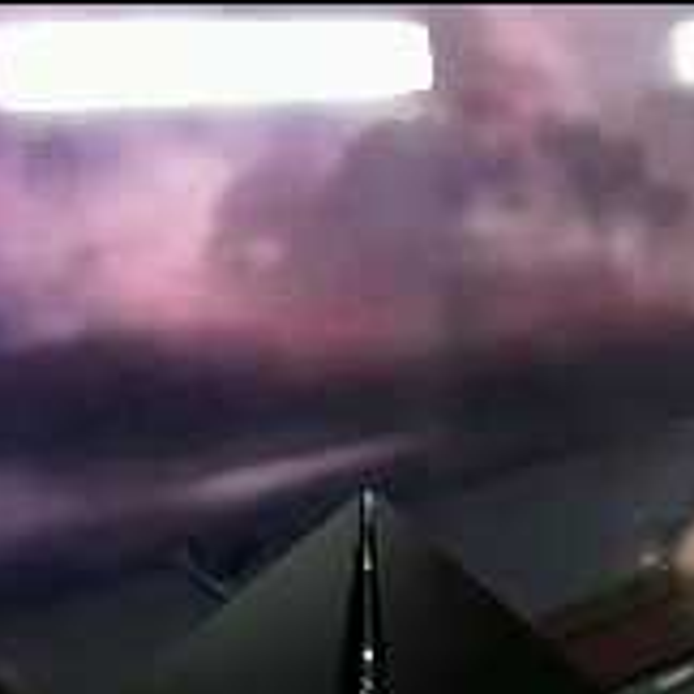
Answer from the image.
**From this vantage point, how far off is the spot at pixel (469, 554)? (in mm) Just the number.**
509

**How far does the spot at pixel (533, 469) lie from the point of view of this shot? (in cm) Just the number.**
51.9

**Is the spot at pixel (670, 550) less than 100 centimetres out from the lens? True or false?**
true

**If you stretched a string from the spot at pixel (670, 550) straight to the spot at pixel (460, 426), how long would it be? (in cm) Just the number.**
17.0

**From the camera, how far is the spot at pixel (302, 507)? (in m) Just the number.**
0.460

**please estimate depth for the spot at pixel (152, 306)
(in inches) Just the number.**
16.4

